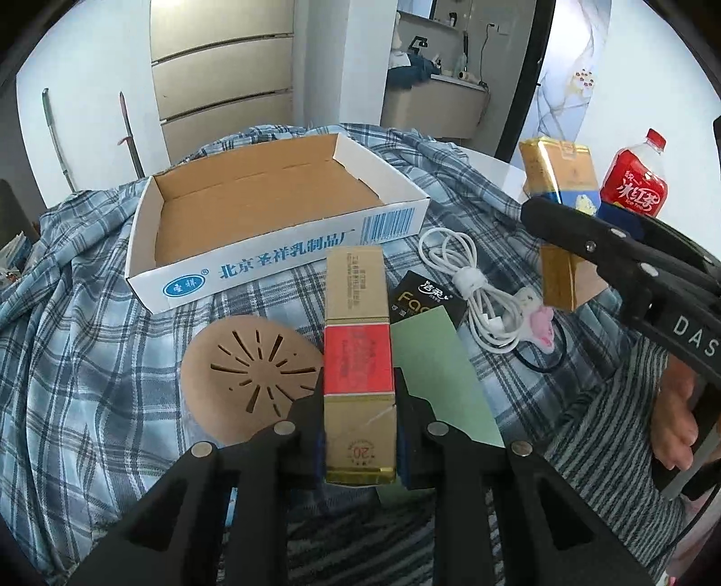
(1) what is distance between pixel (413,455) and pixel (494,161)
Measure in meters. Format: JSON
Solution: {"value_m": 0.547}
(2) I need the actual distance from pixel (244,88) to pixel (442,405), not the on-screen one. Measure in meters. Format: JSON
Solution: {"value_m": 1.121}
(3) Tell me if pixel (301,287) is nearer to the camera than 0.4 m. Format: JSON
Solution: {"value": true}
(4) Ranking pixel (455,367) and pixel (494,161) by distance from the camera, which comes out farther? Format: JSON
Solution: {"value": "pixel (494,161)"}
